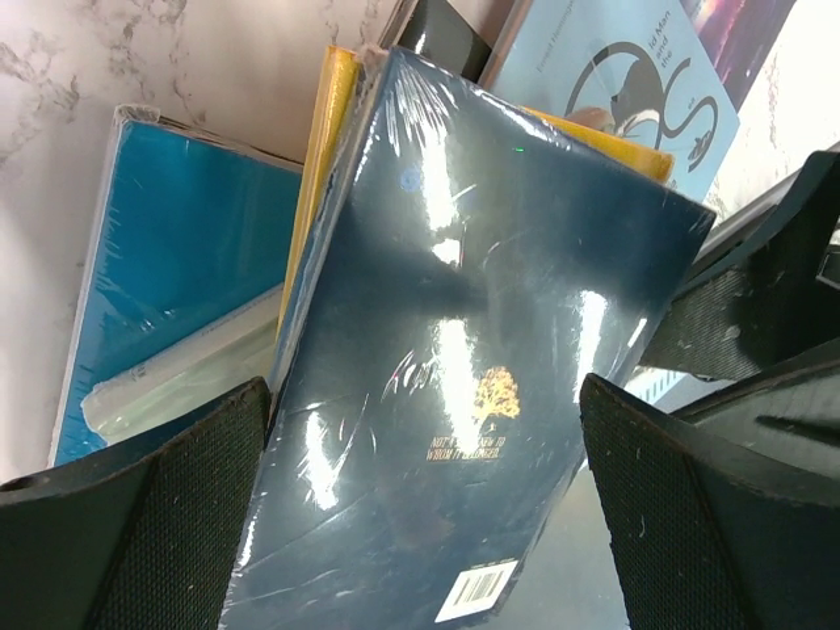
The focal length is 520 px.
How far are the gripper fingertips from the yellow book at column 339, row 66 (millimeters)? 85 mm
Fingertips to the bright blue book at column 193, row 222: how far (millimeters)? 87 mm
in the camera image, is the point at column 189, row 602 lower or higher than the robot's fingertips lower
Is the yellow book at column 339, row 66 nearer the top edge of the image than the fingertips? yes
